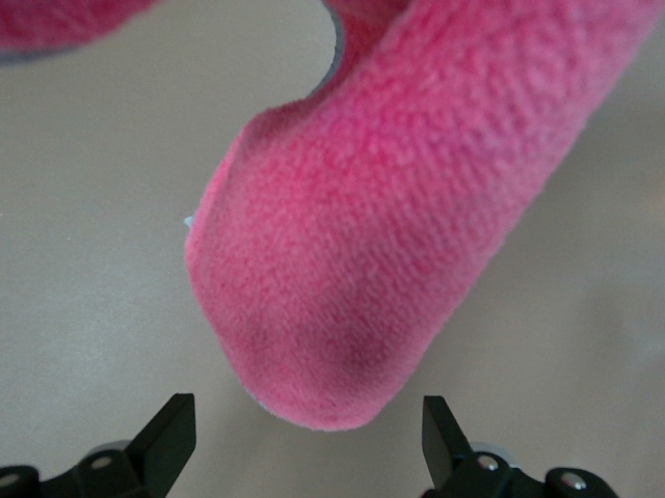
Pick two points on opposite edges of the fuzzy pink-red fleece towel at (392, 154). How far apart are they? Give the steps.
Real size ≈ 4.7 cm
Opposite edges: (310, 97), (507, 234)
Size in the image = sqrt((507 - 310)^2 + (234 - 97)^2) = 240 px
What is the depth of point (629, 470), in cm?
43.5
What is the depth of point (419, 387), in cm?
38.3
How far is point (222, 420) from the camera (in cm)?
32.7
